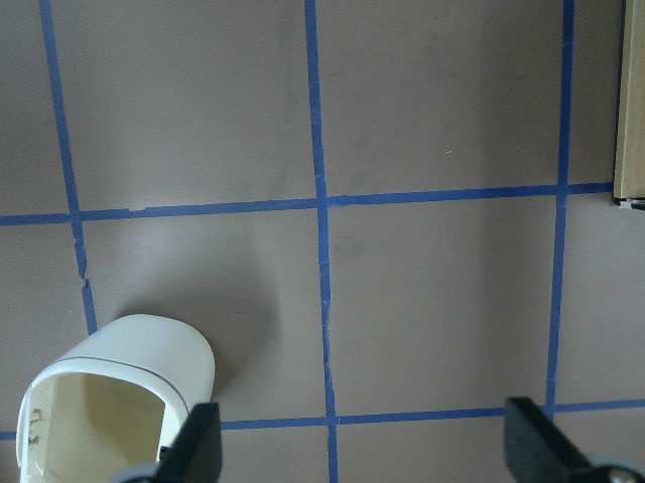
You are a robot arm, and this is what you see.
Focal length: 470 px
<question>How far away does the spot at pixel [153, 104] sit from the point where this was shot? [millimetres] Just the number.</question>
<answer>435</answer>
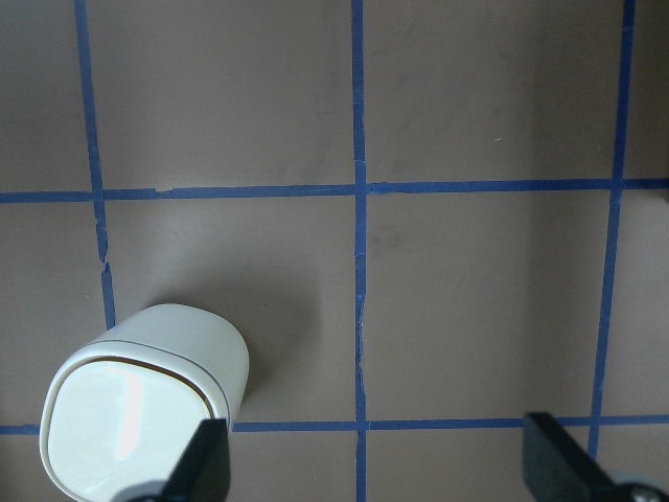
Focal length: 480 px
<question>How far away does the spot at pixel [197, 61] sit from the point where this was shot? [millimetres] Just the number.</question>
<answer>423</answer>
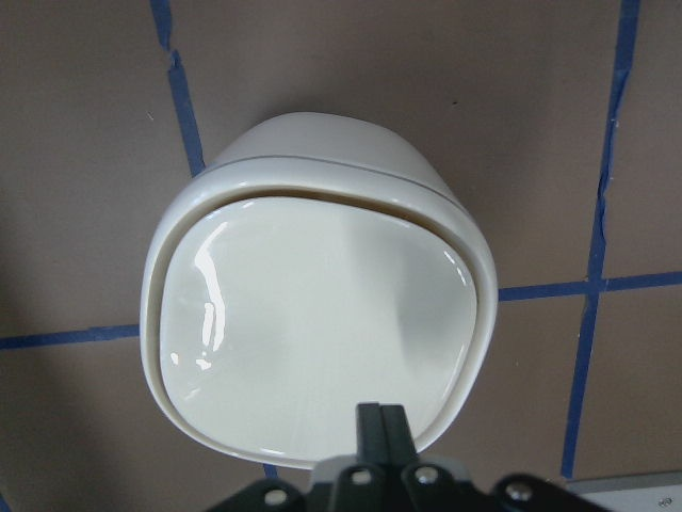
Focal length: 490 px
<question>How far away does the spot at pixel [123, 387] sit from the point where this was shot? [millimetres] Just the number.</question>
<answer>364</answer>
